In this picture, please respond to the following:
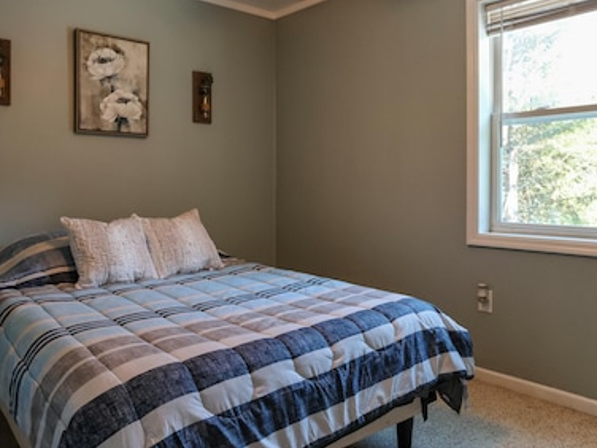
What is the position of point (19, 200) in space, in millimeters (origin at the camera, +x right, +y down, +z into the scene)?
(-1609, -135, 2833)

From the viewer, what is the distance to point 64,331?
67.7 inches

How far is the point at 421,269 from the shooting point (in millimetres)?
3165

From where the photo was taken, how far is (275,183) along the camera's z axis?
13.4ft

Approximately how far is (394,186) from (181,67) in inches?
66.5

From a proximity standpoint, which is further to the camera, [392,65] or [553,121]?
[392,65]

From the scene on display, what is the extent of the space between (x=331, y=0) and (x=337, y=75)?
547mm

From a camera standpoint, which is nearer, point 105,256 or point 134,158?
point 105,256

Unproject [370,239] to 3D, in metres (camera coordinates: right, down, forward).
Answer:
(0.49, 0.10, 3.44)

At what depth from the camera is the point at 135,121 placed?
10.6ft

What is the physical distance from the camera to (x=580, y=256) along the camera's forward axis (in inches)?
99.1

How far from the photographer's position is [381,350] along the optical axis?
6.10 feet

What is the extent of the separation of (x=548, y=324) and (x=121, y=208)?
2.57m

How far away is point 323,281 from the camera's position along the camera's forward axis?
250 cm

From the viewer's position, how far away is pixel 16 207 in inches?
111

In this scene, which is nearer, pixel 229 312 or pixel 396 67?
pixel 229 312

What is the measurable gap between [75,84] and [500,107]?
2.51 meters

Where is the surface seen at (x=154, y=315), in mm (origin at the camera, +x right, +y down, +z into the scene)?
(-560, 351, 1950)

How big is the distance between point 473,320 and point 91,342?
213 centimetres

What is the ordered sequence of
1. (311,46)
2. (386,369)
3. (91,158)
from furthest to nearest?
(311,46) > (91,158) > (386,369)

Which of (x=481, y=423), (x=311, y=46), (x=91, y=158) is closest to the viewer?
(x=481, y=423)

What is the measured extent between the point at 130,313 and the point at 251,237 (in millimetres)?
2039

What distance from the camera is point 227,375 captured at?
1488 mm
